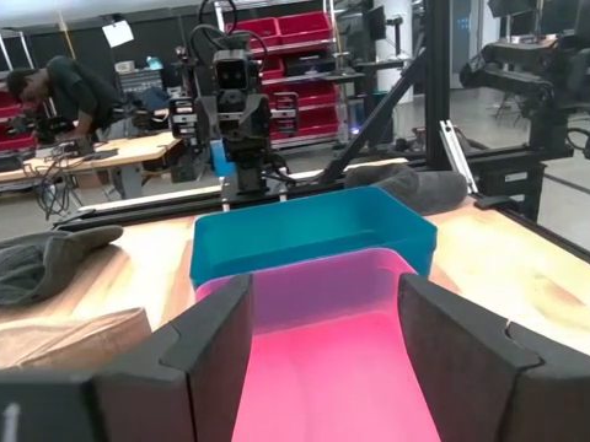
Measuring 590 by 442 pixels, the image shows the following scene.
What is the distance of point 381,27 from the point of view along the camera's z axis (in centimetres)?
450.1

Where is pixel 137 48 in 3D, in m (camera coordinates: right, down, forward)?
(-1.864, -2.037, 4.672)

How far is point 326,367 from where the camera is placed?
342 mm

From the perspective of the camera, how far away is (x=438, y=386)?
83 millimetres

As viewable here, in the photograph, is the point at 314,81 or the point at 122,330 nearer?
the point at 122,330

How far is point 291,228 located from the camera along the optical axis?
54.9cm

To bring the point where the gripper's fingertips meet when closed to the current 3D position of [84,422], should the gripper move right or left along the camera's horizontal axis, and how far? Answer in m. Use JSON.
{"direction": "left", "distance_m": 0.028}

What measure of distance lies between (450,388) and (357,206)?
0.482 m

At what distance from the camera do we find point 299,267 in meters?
0.368

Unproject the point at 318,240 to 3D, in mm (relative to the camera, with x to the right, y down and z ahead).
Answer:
(34, 27, 560)

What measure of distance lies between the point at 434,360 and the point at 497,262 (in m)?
0.438

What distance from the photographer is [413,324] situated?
0.094 m

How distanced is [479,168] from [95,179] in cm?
192.8

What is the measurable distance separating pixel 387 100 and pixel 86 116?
2.106 m

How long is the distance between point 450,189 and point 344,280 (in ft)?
1.126

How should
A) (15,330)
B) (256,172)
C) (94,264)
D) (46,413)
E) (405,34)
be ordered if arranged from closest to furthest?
1. (46,413)
2. (15,330)
3. (94,264)
4. (256,172)
5. (405,34)

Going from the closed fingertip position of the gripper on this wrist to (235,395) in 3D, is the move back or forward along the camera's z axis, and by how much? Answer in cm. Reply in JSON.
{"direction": "back", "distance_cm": 2.3}

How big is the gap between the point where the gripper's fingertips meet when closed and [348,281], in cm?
28.0

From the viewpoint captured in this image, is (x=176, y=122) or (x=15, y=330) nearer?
(x=15, y=330)

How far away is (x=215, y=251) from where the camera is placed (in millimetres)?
536

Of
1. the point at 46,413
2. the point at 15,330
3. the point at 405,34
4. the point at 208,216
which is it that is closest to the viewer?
the point at 46,413

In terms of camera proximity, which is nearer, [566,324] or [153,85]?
[566,324]

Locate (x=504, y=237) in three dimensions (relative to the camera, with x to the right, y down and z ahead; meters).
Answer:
(0.275, 0.022, 0.522)

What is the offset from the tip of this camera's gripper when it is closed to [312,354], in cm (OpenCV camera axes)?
(0.7, 10.1, 25.1)

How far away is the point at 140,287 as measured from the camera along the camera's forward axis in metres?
0.516

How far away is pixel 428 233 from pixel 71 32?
5.443m

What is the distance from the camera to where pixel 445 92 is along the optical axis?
745 millimetres
